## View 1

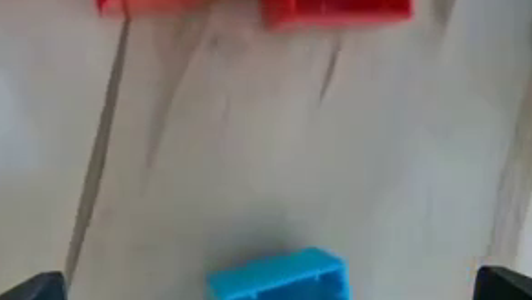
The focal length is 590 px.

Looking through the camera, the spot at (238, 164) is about 16.0 centimeters away.
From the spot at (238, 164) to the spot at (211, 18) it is 3.8 centimeters.
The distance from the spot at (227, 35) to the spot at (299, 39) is 2.0 centimeters.
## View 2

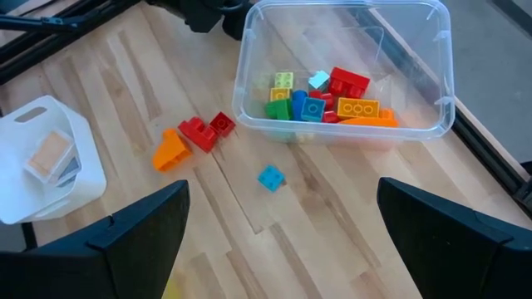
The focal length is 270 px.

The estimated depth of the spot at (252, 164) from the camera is 46.9 centimeters.
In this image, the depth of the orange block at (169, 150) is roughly 46.6 centimeters.
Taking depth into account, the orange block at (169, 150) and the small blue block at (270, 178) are 18.1 centimeters apart.
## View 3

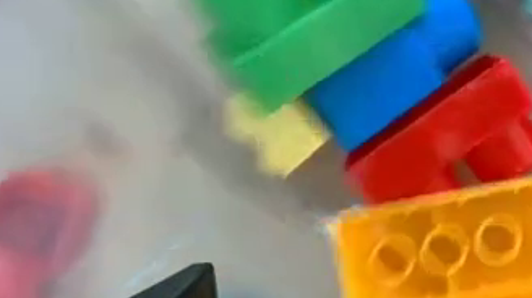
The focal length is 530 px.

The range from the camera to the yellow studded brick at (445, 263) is 14.6 centimeters.
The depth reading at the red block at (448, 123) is 16.0 centimeters.
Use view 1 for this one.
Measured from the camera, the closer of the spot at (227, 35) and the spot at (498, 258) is the spot at (227, 35).
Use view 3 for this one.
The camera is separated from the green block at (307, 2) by 15.9 centimeters.
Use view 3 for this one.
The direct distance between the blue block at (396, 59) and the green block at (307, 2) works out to 3.2 centimeters.
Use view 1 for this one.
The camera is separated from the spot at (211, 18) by 15.6 centimeters.
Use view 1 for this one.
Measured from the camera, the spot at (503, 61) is 18.5 centimeters away.
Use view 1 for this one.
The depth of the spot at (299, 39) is 16.4 centimeters.
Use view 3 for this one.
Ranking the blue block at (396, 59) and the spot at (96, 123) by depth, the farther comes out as the spot at (96, 123).
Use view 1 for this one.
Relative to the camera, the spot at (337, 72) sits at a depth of 16.8 centimeters.
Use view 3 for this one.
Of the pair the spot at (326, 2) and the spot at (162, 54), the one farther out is the spot at (162, 54).
